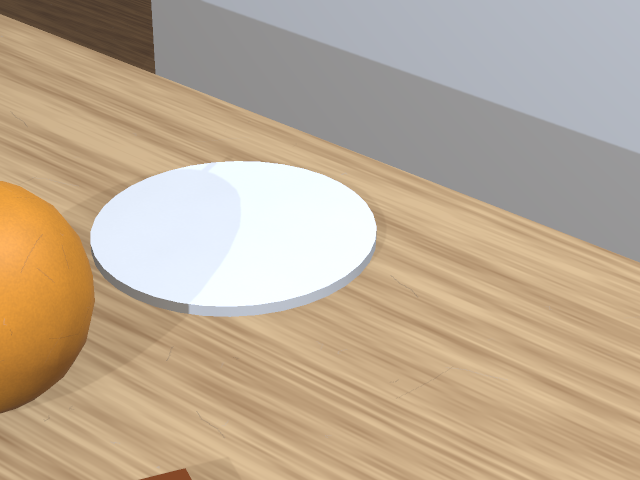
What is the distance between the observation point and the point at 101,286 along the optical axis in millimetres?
623

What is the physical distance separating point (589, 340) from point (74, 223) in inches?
7.61

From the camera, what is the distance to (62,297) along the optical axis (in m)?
0.533

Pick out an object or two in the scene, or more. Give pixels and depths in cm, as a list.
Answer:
- coaster [233,238]: 64.2 cm

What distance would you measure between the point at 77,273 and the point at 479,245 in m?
0.165

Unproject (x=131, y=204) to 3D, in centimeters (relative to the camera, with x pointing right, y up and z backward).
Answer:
(-6.9, 1.3, -66.3)

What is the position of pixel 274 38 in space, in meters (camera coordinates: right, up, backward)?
(-0.030, 0.133, -1.200)

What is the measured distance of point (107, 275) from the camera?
625 mm

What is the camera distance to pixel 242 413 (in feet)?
1.835

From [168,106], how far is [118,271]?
0.134 meters

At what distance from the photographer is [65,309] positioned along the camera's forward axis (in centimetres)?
53.5

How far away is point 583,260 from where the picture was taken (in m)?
0.635

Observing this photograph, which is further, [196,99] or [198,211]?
[196,99]

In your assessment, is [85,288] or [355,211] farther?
[355,211]

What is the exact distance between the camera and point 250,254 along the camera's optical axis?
632 mm

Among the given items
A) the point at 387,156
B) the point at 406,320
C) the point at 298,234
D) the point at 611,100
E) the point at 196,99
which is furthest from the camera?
the point at 387,156

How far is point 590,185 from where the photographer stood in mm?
1072
